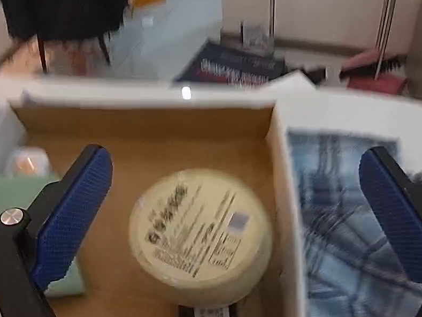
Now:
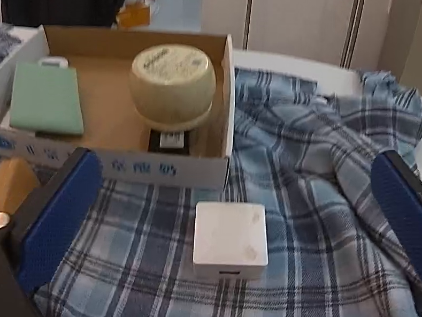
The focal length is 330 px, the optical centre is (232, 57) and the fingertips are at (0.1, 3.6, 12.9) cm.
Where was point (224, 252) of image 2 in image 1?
out of view
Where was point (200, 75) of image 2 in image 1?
[249, 260]
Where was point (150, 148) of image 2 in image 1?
out of view
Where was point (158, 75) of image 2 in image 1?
[177, 263]
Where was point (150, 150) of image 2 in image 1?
out of view
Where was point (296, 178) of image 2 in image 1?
out of view
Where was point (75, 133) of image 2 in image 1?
[72, 293]
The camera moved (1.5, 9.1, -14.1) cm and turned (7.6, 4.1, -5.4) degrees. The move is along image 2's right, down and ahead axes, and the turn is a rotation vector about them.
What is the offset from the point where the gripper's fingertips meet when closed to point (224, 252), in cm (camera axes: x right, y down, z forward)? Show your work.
In image 1: out of view, so can't triangulate
Depth by eye ≈ 17.1 cm
Right of the camera ≈ -0.5 cm
Down from the camera ≈ 11.6 cm
From the fingertips = (right, down, depth) - fingertips = (-0.5, 11.6, 17.1) - (0.1, 3.6, 12.9) = (-0.6, 8.0, 4.2) cm
Would closing now pinch that exact spot? no
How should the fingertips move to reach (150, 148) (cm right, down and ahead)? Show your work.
In image 1: out of view, so can't triangulate
Depth by eye ≈ 24.9 cm
Right of the camera ≈ -6.5 cm
Down from the camera ≈ 7.2 cm
From the fingertips = (right, down, depth) - fingertips = (-6.5, 7.2, 24.9) - (0.1, 3.6, 12.9) = (-6.6, 3.6, 12.0) cm
Would closing now pinch that exact spot? no
